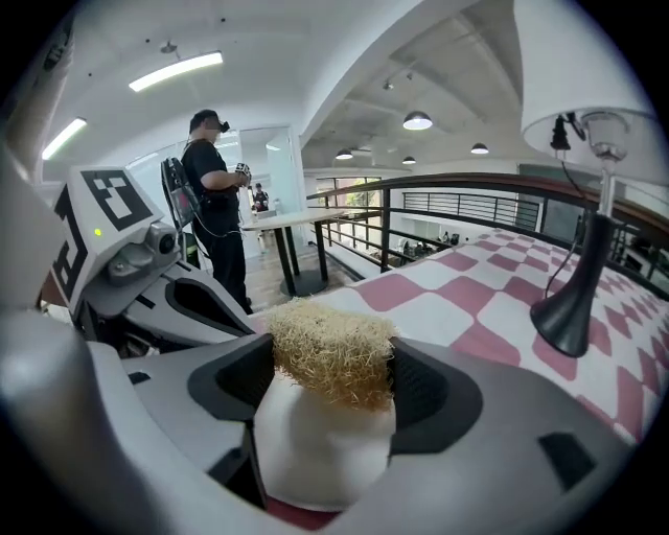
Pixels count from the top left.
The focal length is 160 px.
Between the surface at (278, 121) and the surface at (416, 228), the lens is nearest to the surface at (278, 121).
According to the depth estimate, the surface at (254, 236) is 3.06 m from the camera.
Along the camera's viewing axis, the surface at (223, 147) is 2.08 m out.
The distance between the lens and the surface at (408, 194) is 7.08 m.
